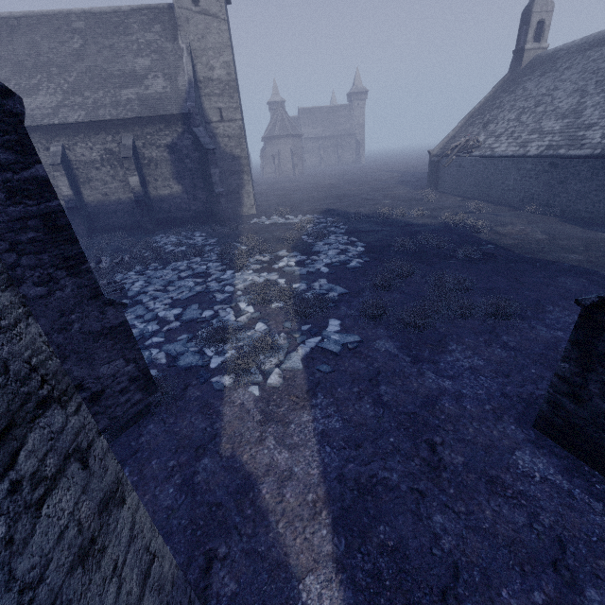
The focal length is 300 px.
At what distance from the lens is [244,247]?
15.3 metres

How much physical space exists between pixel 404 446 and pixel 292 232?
576 inches

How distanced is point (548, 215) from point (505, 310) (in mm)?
12544

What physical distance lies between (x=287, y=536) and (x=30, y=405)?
3444 millimetres

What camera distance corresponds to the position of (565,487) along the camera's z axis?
12.8 ft

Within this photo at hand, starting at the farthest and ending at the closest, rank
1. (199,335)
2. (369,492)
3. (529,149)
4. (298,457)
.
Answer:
(529,149), (199,335), (298,457), (369,492)

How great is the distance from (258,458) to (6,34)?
96.4 feet

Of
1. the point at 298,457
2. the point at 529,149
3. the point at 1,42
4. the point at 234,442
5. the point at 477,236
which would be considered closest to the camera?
the point at 298,457

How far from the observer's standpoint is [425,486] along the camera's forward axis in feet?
13.3

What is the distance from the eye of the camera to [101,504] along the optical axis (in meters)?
1.82

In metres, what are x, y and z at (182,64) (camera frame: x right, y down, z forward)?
(-7.55, -15.02, 19.11)

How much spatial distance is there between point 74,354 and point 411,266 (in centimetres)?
919

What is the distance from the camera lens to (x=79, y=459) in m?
1.69

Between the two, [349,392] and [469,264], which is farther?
[469,264]

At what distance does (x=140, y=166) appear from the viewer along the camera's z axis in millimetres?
19750

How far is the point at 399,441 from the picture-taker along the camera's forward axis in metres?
4.70

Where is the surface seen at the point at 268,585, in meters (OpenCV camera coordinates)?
(-0.36, 3.06, 3.27)

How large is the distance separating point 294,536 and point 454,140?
97.7ft

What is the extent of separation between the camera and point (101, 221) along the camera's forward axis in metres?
21.1

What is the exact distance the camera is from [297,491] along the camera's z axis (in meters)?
4.16

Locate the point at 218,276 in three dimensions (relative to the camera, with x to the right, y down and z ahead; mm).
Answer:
(-3254, -1011, 11766)

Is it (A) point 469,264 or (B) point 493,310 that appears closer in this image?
(B) point 493,310

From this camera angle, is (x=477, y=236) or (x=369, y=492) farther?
(x=477, y=236)
